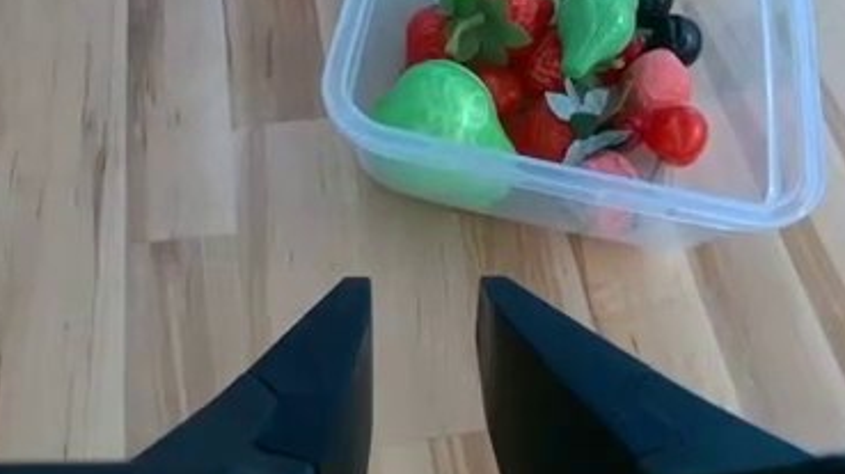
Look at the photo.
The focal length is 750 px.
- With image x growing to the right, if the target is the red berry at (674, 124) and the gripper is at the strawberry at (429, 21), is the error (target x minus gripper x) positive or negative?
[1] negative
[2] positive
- 2
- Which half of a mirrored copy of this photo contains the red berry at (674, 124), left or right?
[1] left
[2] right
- 1
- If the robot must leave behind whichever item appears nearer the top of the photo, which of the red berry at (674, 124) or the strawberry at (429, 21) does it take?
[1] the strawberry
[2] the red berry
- 2
